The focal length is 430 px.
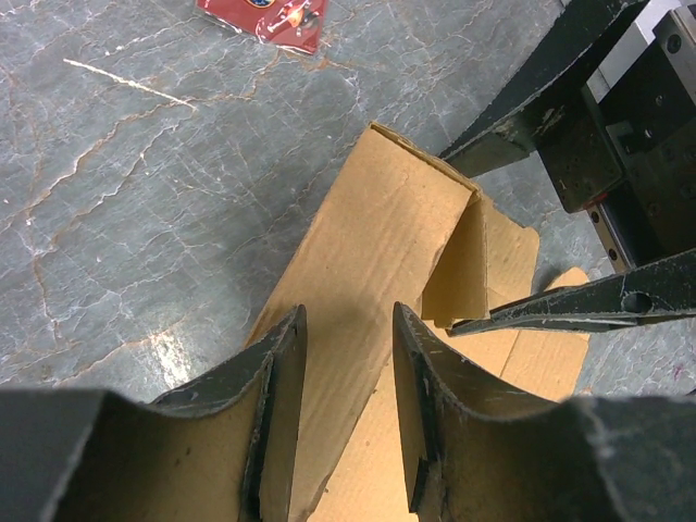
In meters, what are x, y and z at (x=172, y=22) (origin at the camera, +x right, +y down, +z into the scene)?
(-0.102, -0.134, 0.236)

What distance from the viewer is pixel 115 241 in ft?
0.72

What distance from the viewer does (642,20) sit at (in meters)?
0.27

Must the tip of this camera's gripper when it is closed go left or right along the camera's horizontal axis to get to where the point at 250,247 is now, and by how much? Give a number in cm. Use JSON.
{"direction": "left", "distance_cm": 5.5}

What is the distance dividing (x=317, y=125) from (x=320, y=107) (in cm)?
1.2

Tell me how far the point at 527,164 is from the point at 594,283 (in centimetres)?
14.9

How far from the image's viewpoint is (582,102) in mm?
181

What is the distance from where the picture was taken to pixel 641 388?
0.965 ft

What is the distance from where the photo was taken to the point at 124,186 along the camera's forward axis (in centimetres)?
22.3

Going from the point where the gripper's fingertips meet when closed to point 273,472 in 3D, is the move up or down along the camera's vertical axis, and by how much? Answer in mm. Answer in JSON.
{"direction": "down", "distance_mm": 24}

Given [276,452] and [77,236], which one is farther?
[77,236]

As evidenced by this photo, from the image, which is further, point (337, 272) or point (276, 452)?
point (337, 272)

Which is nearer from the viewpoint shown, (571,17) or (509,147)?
(571,17)

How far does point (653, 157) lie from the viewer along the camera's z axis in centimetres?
15.5

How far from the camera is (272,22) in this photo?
247mm

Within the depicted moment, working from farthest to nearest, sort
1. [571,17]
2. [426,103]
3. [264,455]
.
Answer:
[426,103], [571,17], [264,455]

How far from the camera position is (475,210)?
0.568ft

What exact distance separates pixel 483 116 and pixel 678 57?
68 millimetres

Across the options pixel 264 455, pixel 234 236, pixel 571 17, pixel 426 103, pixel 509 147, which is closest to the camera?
pixel 264 455

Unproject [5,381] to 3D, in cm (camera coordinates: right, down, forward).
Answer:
(-16.8, 5.7, 20.3)

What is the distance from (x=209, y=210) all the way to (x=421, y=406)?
0.18m

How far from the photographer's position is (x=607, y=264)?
0.29m

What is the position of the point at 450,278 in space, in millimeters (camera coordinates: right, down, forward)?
(42, 7, 186)

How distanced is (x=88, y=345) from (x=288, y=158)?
0.14 metres

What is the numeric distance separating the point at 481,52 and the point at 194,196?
0.684ft

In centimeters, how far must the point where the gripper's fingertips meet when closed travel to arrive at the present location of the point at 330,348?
1.4

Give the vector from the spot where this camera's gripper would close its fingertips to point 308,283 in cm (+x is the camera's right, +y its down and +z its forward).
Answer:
(-1.4, -1.2, 0.5)
